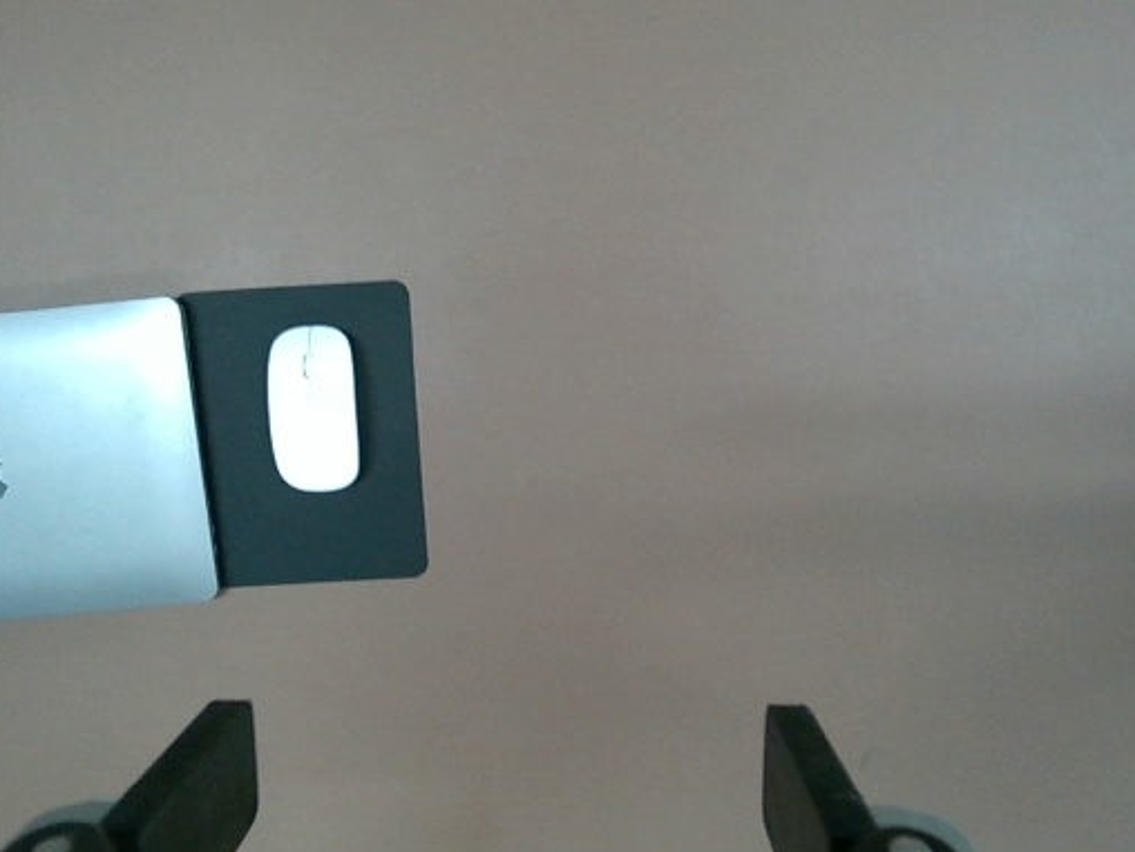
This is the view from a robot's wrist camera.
**Question:** Does moving the white mouse a short way to the right in the image take it farther from the laptop? Return JSON.
**Answer:** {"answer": "yes"}

**Question:** If this photo were turned upside down, would the white mouse show up to the right or left of the laptop? Return JSON.
**Answer:** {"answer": "left"}

